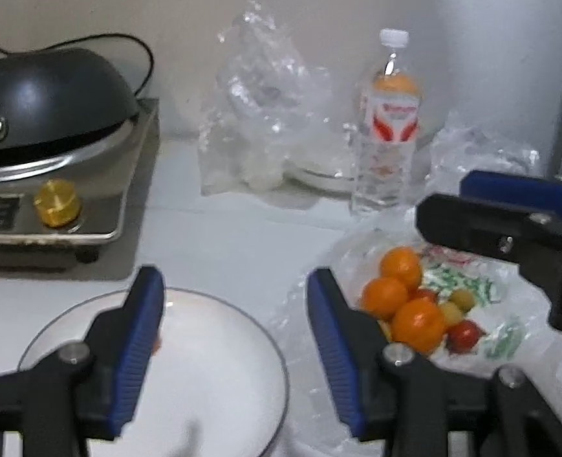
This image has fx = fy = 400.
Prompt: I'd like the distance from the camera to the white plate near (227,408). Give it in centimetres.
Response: 24 centimetres

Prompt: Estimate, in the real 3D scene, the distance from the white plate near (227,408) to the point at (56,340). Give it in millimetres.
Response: 131 millimetres

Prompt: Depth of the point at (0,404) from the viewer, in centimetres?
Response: 6 centimetres

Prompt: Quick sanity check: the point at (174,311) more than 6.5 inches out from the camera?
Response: yes

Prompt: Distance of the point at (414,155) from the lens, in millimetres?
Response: 432 millimetres

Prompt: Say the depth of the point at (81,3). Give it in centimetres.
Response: 55 centimetres

